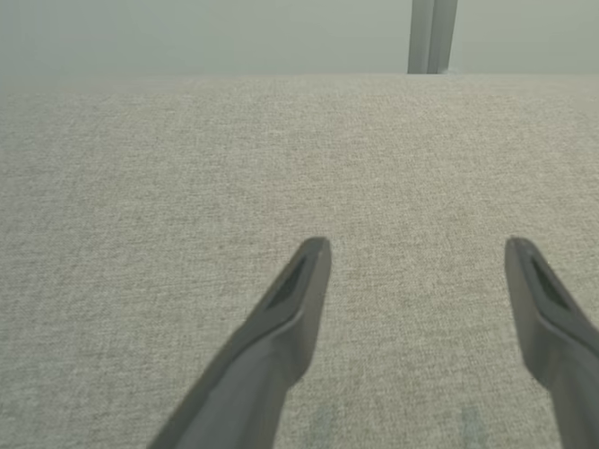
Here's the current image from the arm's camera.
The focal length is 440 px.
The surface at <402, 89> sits 301 millimeters from the camera.
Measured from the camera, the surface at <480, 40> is 644 millimeters away.
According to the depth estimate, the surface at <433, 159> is 229 millimeters from the camera.
